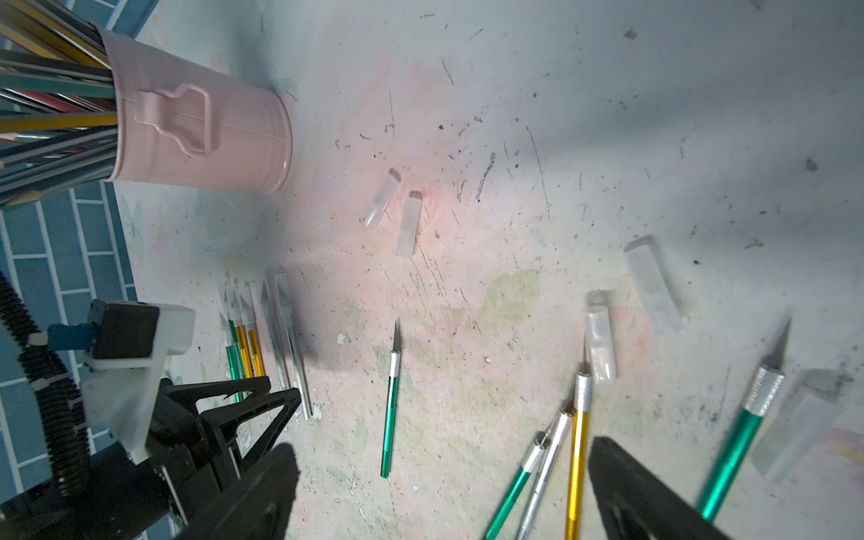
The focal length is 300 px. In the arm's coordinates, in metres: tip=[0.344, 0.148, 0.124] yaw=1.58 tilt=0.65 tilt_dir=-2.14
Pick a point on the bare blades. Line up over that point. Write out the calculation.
Bare blades: pixel (584, 358)
Spot straight below the gripper: (535, 346)
Offset right in the picture: about 0.028 m
Offset up in the picture: about -0.001 m
Picture right, in the arm's axes = (cos(yaw), sin(yaw)) = (cos(1.58), sin(1.58)) = (-0.009, 1.000)
Picture up, in the arm's axes = (-sin(yaw), cos(yaw)) = (-1.000, -0.009)
Move = offset right * picture right + offset up * picture up = 0.028 * (-0.009, 1.000) + (-0.001) * (-1.000, -0.009) = (0.001, 0.028) m
Target = tip + move = (0.344, 0.148) + (0.001, 0.028) = (0.345, 0.176) m
Distance to move = sqrt(0.001^2 + 0.028^2) = 0.028 m
Lined up to begin with (within 0.02 m)? 0.028 >= 0.02, so no
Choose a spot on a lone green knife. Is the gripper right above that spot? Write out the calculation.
Lone green knife: pixel (390, 411)
Spot straight below the gripper: (535, 346)
Offset right in the picture: about -0.116 m
Offset up in the picture: about -0.073 m
Picture right, in the arm's axes = (cos(yaw), sin(yaw)) = (cos(1.58), sin(1.58)) = (-0.009, 1.000)
Picture up, in the arm's axes = (-sin(yaw), cos(yaw)) = (-1.000, -0.009)
Move = offset right * picture right + offset up * picture up = -0.116 * (-0.009, 1.000) + (-0.073) * (-1.000, -0.009) = (0.074, -0.115) m
Target = tip + move = (0.344, 0.148) + (0.074, -0.115) = (0.418, 0.033) m
Distance to move = sqrt(0.074^2 + (-0.115)^2) = 0.137 m
Lined up (within 0.02 m)? 0.137 >= 0.02, so no
